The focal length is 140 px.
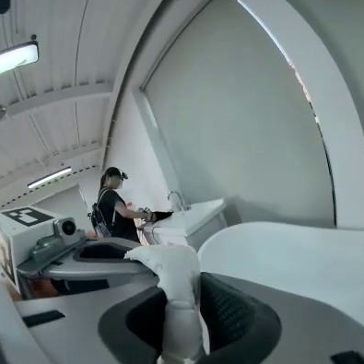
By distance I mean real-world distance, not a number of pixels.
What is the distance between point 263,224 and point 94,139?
3493 mm

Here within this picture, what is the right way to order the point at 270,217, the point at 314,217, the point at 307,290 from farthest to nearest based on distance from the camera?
the point at 270,217
the point at 314,217
the point at 307,290

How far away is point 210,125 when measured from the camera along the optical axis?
3.864ft

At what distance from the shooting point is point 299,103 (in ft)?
2.081

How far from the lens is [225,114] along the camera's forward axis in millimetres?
1042

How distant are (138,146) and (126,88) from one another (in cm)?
83.3

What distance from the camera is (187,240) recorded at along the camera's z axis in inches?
33.43

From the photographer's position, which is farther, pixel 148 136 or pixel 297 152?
pixel 148 136

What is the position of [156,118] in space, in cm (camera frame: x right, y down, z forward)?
(-33.1, -80.6, 172.5)

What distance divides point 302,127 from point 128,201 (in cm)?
227.6

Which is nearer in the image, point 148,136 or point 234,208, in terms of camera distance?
point 234,208

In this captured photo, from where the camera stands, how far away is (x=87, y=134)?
2.565 m

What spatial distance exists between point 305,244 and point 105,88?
8.709 feet

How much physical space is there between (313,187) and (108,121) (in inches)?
112.24

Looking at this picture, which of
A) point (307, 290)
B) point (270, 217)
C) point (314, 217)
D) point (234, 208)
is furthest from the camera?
point (234, 208)

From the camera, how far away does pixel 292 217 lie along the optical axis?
32.77 inches

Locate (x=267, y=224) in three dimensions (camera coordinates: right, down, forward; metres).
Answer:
(0.579, 0.276, 0.806)

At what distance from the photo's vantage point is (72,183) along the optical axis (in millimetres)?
3945

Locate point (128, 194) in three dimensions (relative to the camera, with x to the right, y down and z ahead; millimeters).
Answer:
(-857, 178, 2181)

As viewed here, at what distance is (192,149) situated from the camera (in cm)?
143.6

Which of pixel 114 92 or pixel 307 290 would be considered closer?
pixel 307 290

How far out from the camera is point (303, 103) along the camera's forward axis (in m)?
0.614

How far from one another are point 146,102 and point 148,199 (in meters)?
1.400
